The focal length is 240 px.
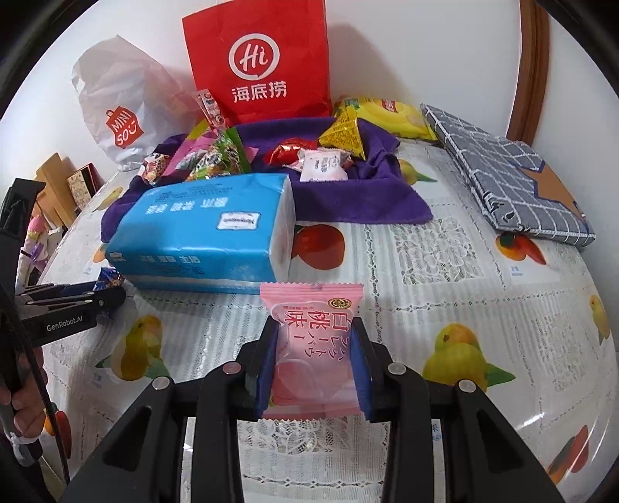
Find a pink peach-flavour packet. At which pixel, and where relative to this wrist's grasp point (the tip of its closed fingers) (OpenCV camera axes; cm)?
(313,348), offset (-0.2, 0.2, -2.7)

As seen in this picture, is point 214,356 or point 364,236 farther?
point 364,236

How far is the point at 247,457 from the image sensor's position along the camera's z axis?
98 mm

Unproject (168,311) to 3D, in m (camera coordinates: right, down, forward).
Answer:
(-0.121, 0.040, 0.168)

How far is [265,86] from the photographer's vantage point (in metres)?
0.292

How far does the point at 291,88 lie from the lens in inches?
11.55

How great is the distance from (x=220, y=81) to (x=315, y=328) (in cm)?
40.3

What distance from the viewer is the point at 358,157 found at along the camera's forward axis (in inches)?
10.67

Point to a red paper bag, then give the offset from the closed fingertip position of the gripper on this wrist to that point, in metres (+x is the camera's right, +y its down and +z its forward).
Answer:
(259, 62), offset (-0.085, -0.341, 0.129)

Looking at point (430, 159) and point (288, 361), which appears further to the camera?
point (430, 159)

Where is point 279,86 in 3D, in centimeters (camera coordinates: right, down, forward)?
(-5.5, -27.3, 29.0)

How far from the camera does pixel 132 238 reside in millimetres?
143

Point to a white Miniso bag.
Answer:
(116, 116)

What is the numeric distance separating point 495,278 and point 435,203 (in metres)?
0.106

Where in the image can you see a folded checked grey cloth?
(515, 186)

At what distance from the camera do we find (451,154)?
0.982 ft

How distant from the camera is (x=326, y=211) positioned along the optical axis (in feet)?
0.707

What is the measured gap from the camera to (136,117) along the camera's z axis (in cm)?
27.7

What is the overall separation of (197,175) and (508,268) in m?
0.315

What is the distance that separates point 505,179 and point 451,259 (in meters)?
0.191

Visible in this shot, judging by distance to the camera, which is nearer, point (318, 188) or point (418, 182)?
point (318, 188)
